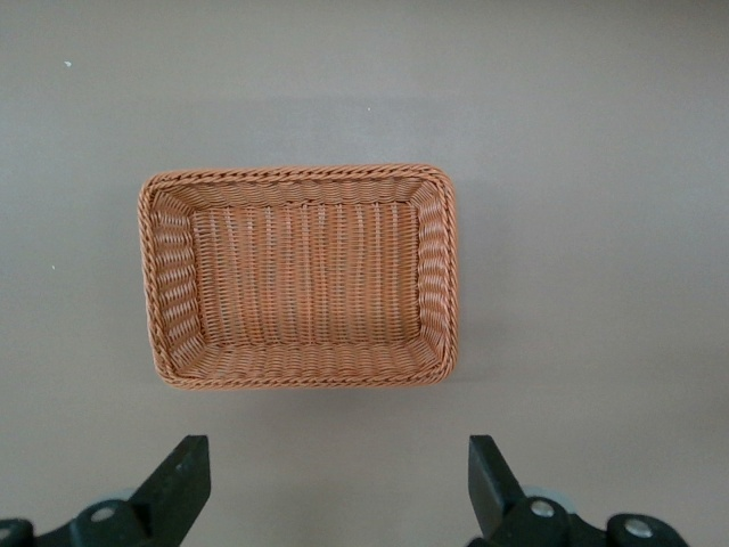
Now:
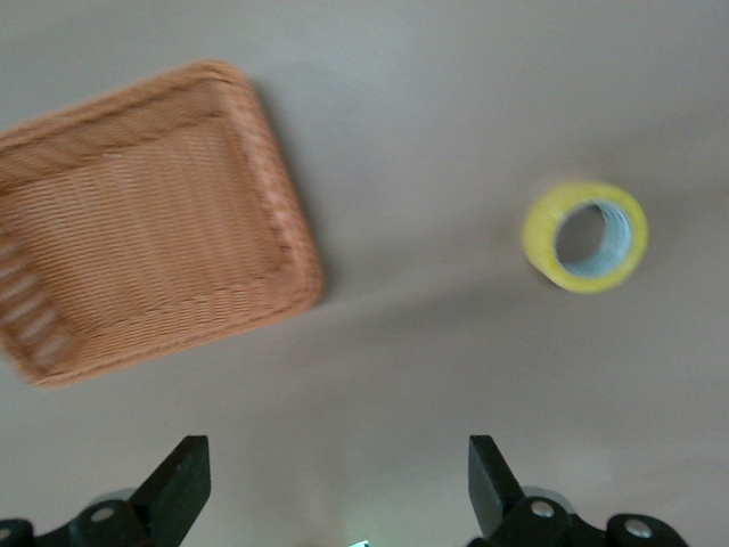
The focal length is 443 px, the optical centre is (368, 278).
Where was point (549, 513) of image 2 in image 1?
on the gripper
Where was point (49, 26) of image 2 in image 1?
[294, 99]
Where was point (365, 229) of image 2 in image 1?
[486, 326]
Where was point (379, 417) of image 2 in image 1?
[442, 497]
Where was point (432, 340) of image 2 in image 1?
[511, 437]
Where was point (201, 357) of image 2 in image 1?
[304, 396]
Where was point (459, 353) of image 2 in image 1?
[530, 456]
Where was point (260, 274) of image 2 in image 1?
[385, 338]
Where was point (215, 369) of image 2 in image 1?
[313, 412]
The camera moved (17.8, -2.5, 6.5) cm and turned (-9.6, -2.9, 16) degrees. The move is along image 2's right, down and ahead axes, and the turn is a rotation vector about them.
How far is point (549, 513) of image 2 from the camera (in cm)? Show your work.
In image 1: it moves with the camera, so can't triangulate
Estimated depth ≈ 10.2 cm
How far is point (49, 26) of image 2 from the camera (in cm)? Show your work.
In image 1: (294, 99)
Lens distortion: small
Corrected for the turn = (294, 99) rotated by (9.6, 2.9, -16) degrees = (251, 36)
Parallax in x = 251 - 49 = 202 px
Pixels from centre = 251 - 368 = -117 px
Depth = (focal length · move right - pixels from centre · move ahead) / parallax = (443 · 17.8 - (-117) · 6.5) / 202 = (7885.4 - (-760.5)) / 202 = 8645.9 / 202 = 42.8 cm
